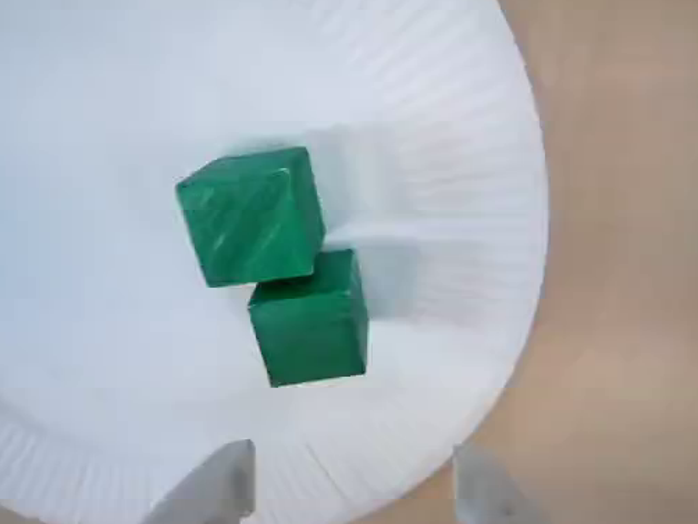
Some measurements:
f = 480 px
The z-distance from the camera to the blocks at (250, 216) is 4.5in.
The nearer to the camera, of the spot at pixel (317, 38) and the spot at pixel (100, 316), is the spot at pixel (317, 38).
In camera coordinates, the spot at pixel (333, 271) has a depth of 5.1in.
The distance of the blocks at (250, 216) from the spot at pixel (91, 287) is about 2.7in.
The range from the camera to the spot at pixel (569, 184) is 5.5in.
